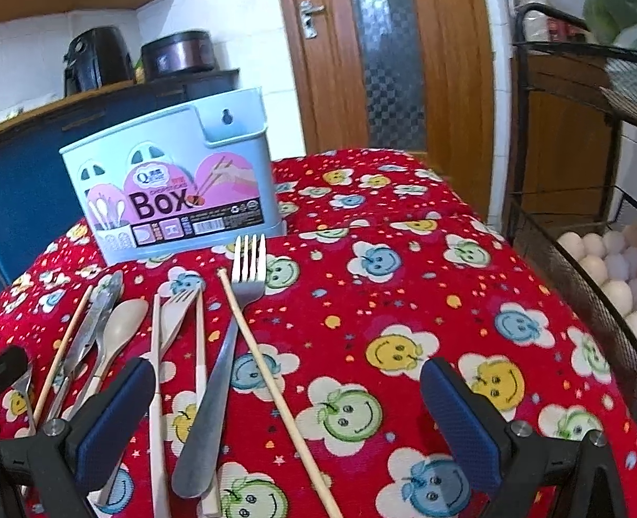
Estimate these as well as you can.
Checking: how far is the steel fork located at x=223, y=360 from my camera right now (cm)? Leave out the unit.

16.7

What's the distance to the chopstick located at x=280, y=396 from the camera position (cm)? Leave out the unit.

14.1

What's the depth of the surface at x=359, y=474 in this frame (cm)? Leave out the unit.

10.8

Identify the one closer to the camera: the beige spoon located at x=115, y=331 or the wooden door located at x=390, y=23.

beige spoon

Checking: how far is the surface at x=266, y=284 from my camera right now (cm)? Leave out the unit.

22.8

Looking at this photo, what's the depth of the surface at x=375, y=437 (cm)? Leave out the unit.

12.2

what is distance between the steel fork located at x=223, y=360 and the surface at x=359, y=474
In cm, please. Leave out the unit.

9.7

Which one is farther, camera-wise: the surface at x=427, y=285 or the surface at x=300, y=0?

surface at x=300, y=0

